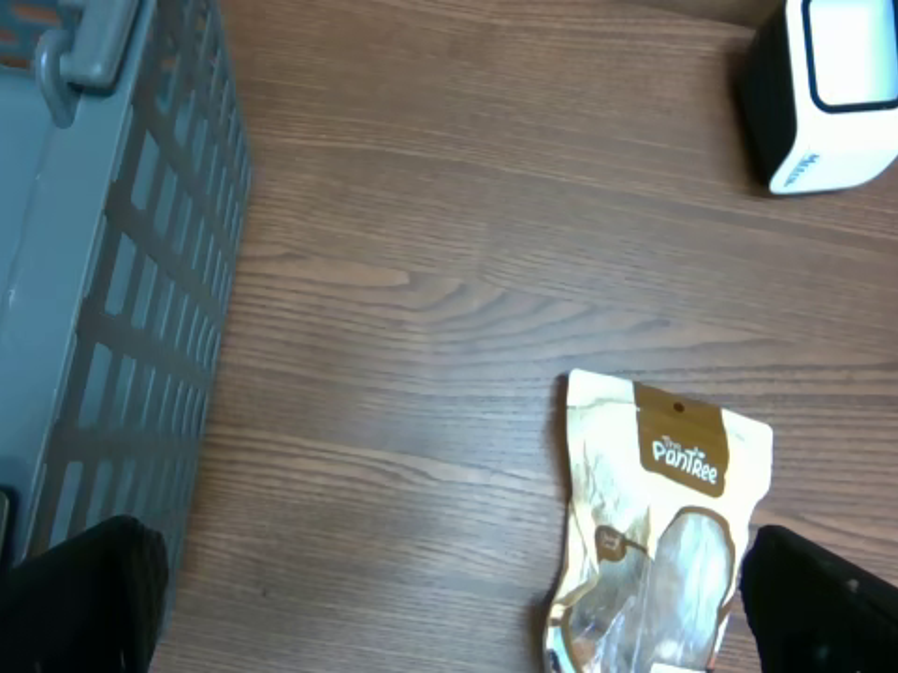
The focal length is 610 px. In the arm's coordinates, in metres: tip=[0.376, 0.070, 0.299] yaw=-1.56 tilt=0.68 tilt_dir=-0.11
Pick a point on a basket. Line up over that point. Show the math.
Basket: at (90, 236)
Going straight down, the gripper lands at: (398, 491)
Offset right in the image ≈ -0.086 m
Offset up in the image ≈ 0.070 m
Image right, in the arm's axes = (cos(yaw), sin(yaw)) = (cos(-1.56), sin(-1.56)) = (0.011, -1.000)
Image up, in the arm's axes = (-sin(yaw), cos(yaw)) = (1.000, 0.011)
Move = offset right × image right + offset up × image up = -0.086 × (0.011, -1.000) + 0.070 × (1.000, 0.011) = (0.069, 0.087) m
Target = tip + move = (0.376, 0.070) + (0.069, 0.087) = (0.445, 0.157) m
Length of the move = √(0.069² + 0.087²) = 0.111 m
Lined up to begin with (within 0.02 m)? 0.111 ≥ 0.02, so no
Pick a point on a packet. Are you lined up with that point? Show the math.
Packet: at (672, 457)
Going straight down, the gripper lands at: (398, 491)
Offset right in the image ≈ 0.166 m
Offset up in the image ≈ 0.023 m
Image right, in the arm's axes = (cos(yaw), sin(yaw)) = (cos(-1.56), sin(-1.56)) = (0.011, -1.000)
Image up, in the arm's axes = (-sin(yaw), cos(yaw)) = (1.000, 0.011)
Move = offset right × image right + offset up × image up = 0.166 × (0.011, -1.000) + 0.023 × (1.000, 0.011) = (0.025, -0.166) m
Target = tip + move = (0.376, 0.070) + (0.025, -0.166) = (0.401, -0.096) m
Length of the move = √(0.025² + (-0.166)²) = 0.168 m
Lined up (within 0.02 m)? 0.168 ≥ 0.02, so no
